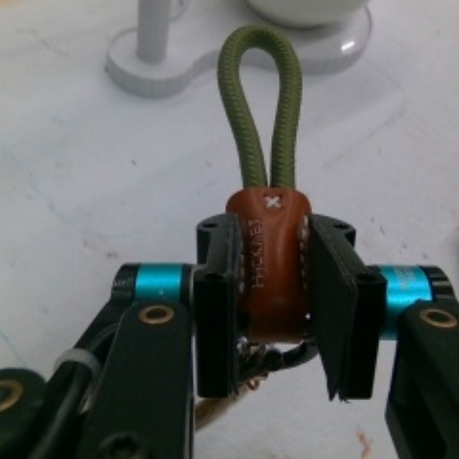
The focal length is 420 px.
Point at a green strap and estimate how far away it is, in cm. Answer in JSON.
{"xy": [249, 37], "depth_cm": 12.8}
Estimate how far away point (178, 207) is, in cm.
23.7
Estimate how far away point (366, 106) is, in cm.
32.1
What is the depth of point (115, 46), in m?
0.278
